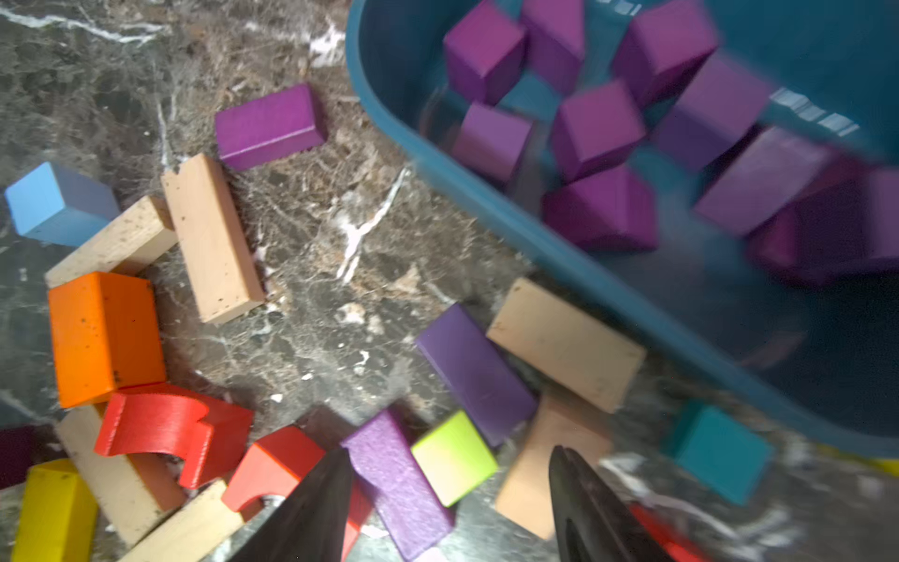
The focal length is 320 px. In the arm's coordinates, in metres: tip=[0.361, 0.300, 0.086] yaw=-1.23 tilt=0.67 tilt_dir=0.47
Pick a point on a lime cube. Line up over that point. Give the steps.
Lime cube: at (452, 457)
Going straight down, the gripper lands at: (458, 429)
Gap right in the picture ≈ -0.003 m
Gap up in the picture ≈ -0.012 m
Picture right, in the arm's axes = (cos(yaw), sin(yaw)) = (cos(-1.23), sin(-1.23)) = (0.334, -0.942)
Picture up, in the arm's axes = (-sin(yaw), cos(yaw)) = (0.942, 0.334)
Move = gap right · picture right + gap up · picture up = -0.003 · (0.334, -0.942) + (-0.012) · (0.942, 0.334) = (-0.012, -0.001) m
Target = tip + move = (0.361, 0.300) + (-0.012, -0.001) = (0.349, 0.299) m
Distance to move = √((-0.012)² + (-0.001)²) = 0.012 m
Lined up before the move (within 0.02 m)? 0.012 < 0.02, so yes
